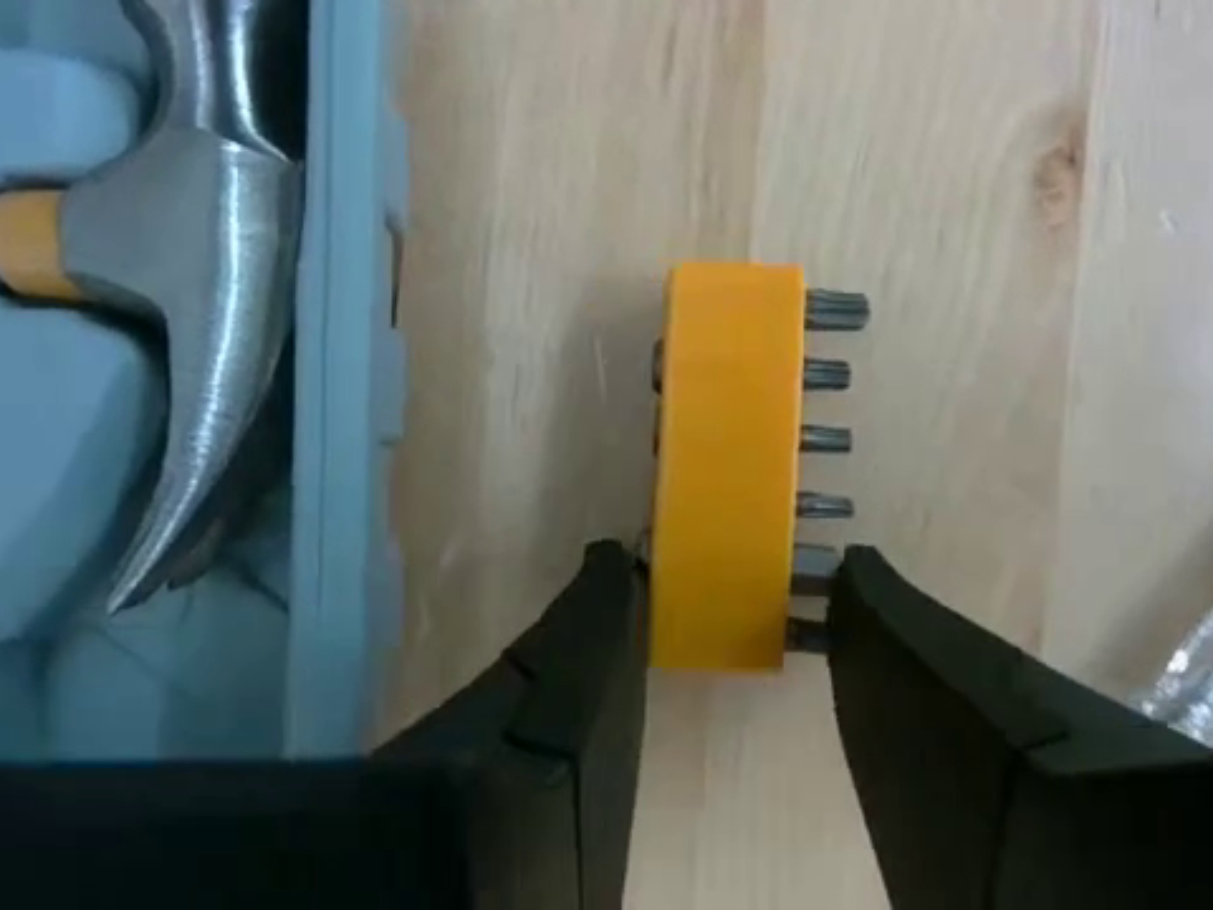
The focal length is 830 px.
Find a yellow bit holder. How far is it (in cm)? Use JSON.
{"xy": [736, 304], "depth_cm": 9.8}
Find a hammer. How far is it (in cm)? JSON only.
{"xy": [162, 241], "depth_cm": 8.7}
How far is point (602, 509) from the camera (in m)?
0.11
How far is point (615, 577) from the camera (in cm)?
9.4
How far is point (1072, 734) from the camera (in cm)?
6.1
